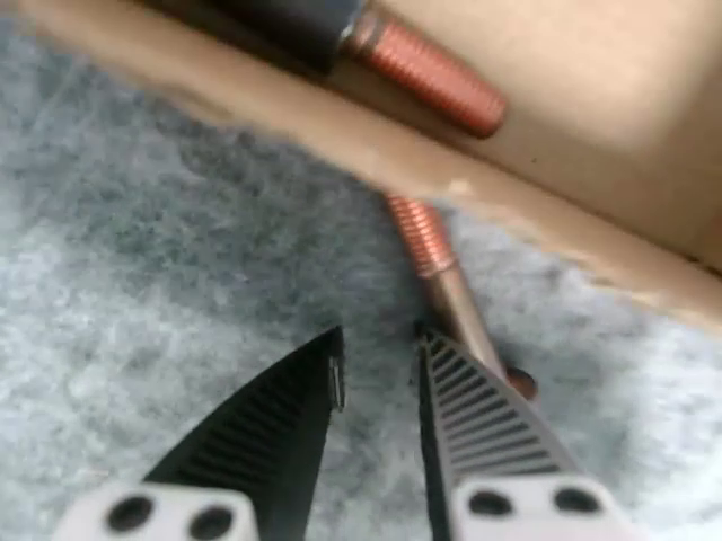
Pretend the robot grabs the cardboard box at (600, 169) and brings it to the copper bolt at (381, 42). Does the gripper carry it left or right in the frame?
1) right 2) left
2
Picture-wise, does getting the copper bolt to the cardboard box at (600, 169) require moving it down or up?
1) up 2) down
2
